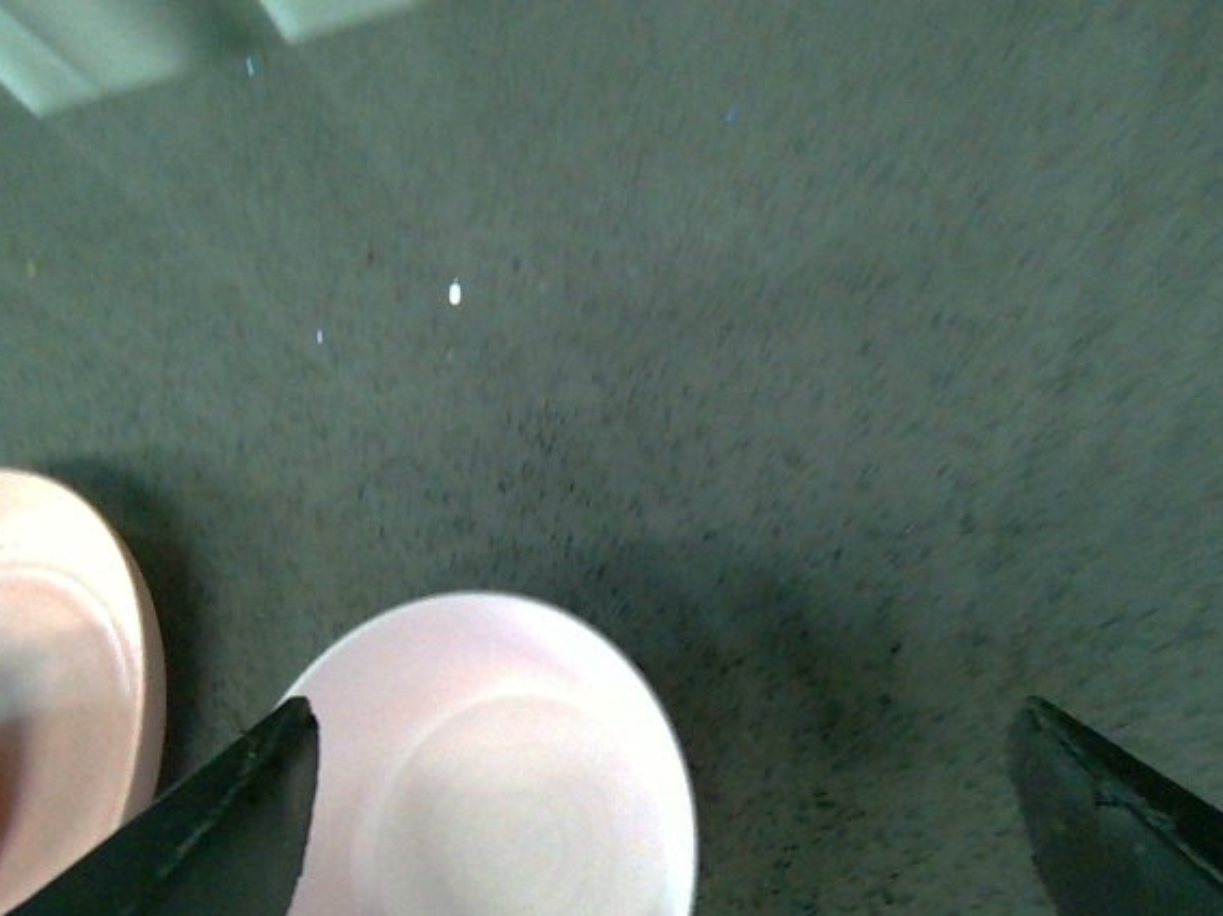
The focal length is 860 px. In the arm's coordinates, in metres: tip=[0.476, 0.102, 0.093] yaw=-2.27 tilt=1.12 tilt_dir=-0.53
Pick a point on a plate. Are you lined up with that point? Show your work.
Plate: at (27, 616)
Where the gripper would land, going straight down: (801, 899)
Gap right in the image ~ -0.269 m
Gap up in the image ~ 0.104 m
Image right, in the arm's axes = (cos(yaw), sin(yaw)) = (cos(-2.27), sin(-2.27)) = (-0.644, -0.765)
Image up, in the arm's axes = (-sin(yaw), cos(yaw)) = (0.765, -0.644)
Move = gap right * image right + gap up * image up = -0.269 * (-0.644, -0.765) + 0.104 * (0.765, -0.644) = (0.253, 0.139) m
Goal = tip + move = (0.476, 0.102) + (0.253, 0.139) = (0.729, 0.241) m
Distance to move = sqrt(0.253**2 + 0.139**2) = 0.289 m
Lined up (within 0.02 m)? 0.289 >= 0.02, so no
